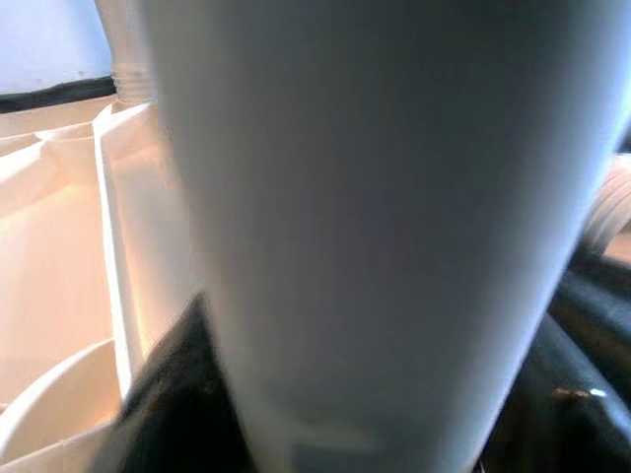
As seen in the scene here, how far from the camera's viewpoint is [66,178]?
0.805 ft

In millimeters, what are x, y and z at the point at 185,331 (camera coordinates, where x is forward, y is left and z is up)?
(64, 21, -16)

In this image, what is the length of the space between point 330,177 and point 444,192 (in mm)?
14

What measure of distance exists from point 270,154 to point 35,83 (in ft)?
1.627

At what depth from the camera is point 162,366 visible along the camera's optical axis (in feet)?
0.193

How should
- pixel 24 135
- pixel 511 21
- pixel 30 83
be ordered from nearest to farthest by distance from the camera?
pixel 511 21 < pixel 24 135 < pixel 30 83

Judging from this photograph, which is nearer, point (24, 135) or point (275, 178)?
point (275, 178)

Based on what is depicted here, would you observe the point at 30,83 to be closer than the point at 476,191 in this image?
No

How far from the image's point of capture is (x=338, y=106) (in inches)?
1.75

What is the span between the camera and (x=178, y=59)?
50mm

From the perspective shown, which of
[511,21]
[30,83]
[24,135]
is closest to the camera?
[511,21]

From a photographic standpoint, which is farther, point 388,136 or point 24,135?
point 24,135

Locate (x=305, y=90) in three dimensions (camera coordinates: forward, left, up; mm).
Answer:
(45, 1, 16)

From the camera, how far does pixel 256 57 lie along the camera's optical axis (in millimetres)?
45

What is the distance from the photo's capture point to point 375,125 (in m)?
0.045

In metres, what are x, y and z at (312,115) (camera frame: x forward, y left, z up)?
(0.045, 0.001, 0.013)

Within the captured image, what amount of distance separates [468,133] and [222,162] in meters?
0.030

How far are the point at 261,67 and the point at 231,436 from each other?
52mm

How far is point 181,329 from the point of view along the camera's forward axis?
0.064m

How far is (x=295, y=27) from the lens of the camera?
43 millimetres

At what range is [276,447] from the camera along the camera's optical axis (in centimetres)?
6.1

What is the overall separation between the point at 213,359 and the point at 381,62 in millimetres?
48
